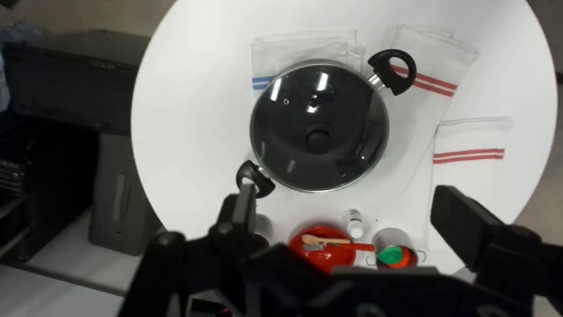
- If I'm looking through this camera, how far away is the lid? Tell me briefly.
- 59.7 centimeters.
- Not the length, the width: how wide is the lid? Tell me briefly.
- I'd estimate 24.2 centimeters.
